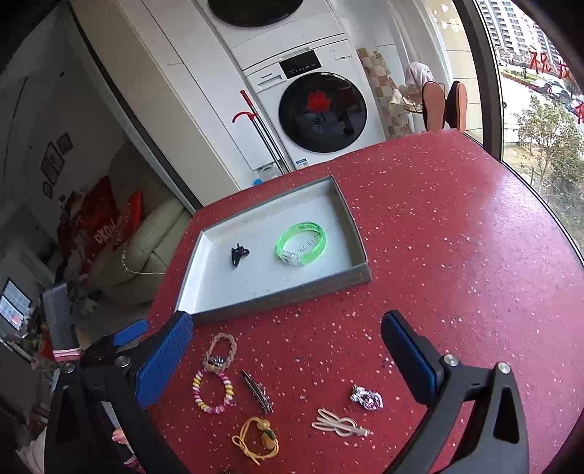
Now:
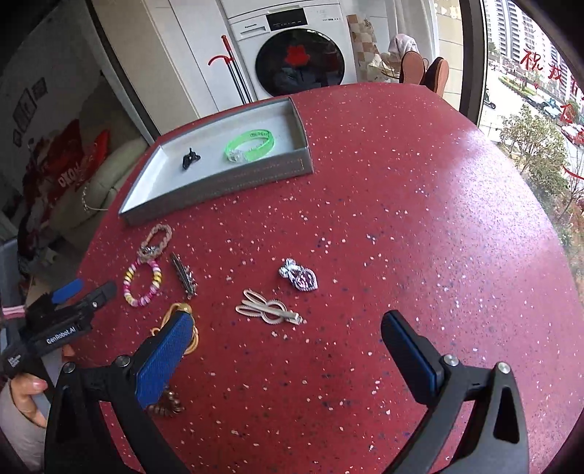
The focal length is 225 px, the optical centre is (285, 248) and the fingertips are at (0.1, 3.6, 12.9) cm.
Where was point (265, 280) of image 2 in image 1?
[336, 399]
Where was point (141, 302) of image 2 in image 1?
[215, 411]
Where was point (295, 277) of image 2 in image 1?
[364, 399]
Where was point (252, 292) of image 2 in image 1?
[325, 411]
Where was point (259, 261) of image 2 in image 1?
[329, 382]
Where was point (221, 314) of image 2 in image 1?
[298, 428]
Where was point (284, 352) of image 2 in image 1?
[354, 456]
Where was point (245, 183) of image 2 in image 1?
[305, 296]
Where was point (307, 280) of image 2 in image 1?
[374, 401]
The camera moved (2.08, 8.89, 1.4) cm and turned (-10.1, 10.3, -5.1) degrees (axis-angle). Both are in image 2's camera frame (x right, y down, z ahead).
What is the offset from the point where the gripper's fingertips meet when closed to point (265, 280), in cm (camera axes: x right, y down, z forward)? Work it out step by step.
Match in image 1: (336, 399)
Lens distortion: too large to triangulate
Depth ≈ 19.4 cm
Right of the camera = (x - centre x) * depth / focal length = (265 - 285) * 19.4 / 225 = -1.7 cm
Down from the camera = (y - centre y) * depth / focal length = (280 - 248) * 19.4 / 225 = 2.8 cm
Offset = (right, down, depth) - fingertips = (-1.7, 2.8, 19.4) - (0.1, 3.6, 12.9) = (-1.8, -0.8, 6.5) cm
Is that point where the fingertips would close? no
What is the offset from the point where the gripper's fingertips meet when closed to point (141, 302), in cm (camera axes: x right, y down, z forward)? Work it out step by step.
Match in image 1: (215, 411)
Lens distortion: too large to triangulate
Depth ≈ 20.5 cm
Right of the camera ≈ -15.9 cm
Down from the camera ≈ 5.9 cm
Offset = (right, down, depth) - fingertips = (-15.9, 5.9, 20.5) - (0.1, 3.6, 12.9) = (-16.0, 2.3, 7.6) cm
Is that point where the fingertips would close? no
